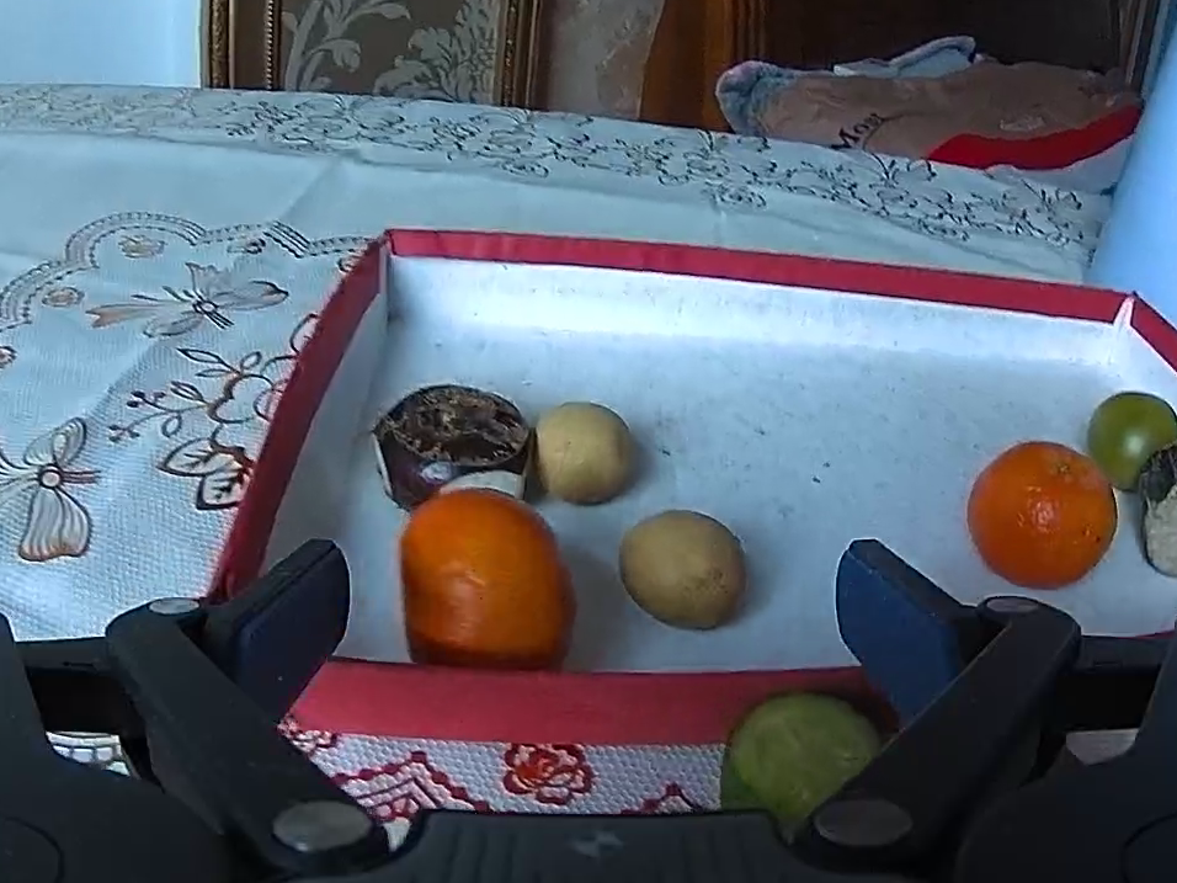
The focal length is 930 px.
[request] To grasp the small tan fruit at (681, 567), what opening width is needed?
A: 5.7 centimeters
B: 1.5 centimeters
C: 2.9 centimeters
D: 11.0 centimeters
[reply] C
